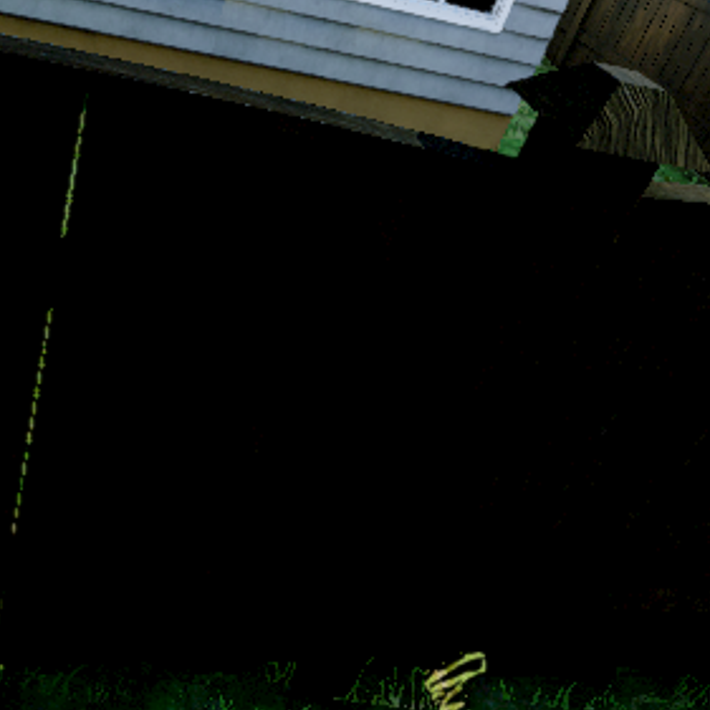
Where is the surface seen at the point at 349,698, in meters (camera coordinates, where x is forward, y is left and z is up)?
(3.04, 0.05, -1.18)

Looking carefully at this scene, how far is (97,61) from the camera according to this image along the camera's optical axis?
4.73ft

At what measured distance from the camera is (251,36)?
663cm

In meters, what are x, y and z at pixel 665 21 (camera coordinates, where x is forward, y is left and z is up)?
(10.39, -3.77, 4.23)

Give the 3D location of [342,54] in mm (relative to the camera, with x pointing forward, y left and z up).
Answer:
(6975, 148, 2698)

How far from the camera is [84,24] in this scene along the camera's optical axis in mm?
6140

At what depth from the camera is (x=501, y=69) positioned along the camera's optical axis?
7.51 metres

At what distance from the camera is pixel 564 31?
12.2 meters

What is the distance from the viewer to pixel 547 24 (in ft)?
24.1

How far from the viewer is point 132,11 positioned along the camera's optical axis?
6204 millimetres

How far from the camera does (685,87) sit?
33.0 feet

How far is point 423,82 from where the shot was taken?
7370mm
